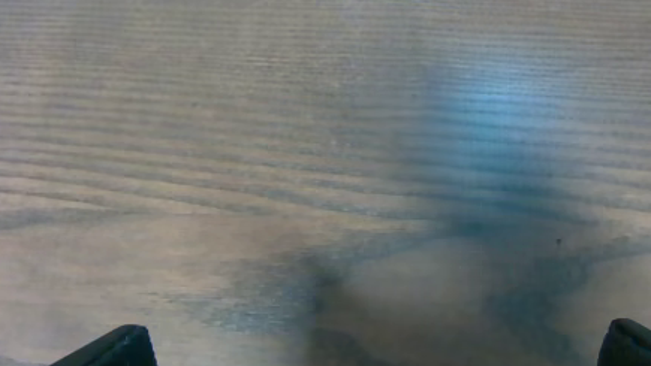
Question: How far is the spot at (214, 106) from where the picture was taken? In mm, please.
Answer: The spot at (214, 106) sits about 231 millimeters away.

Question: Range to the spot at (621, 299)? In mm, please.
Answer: Maybe 172 millimeters.

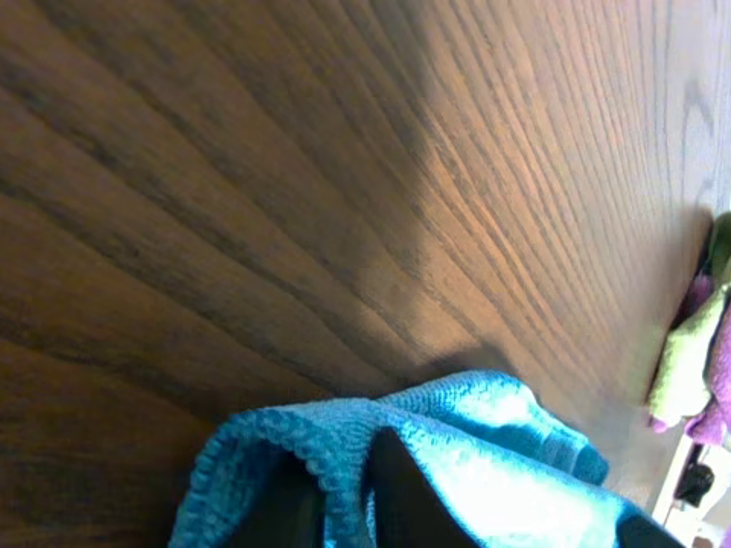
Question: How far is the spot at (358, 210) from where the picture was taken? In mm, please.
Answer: The spot at (358, 210) sits about 103 millimeters away.

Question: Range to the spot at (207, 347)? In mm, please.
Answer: Maybe 83 millimeters.

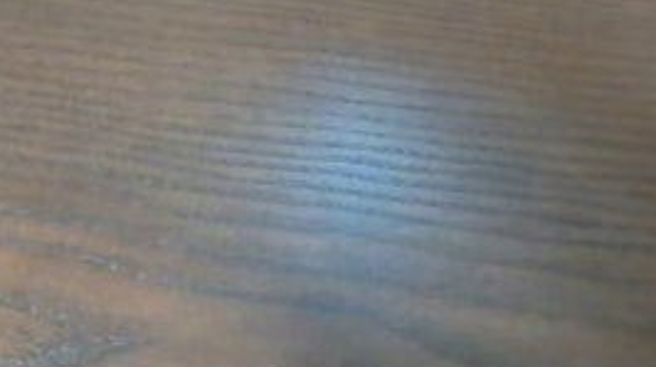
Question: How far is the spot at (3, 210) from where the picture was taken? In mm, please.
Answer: The spot at (3, 210) sits about 211 millimeters away.

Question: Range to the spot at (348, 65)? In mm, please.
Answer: Maybe 236 millimeters.

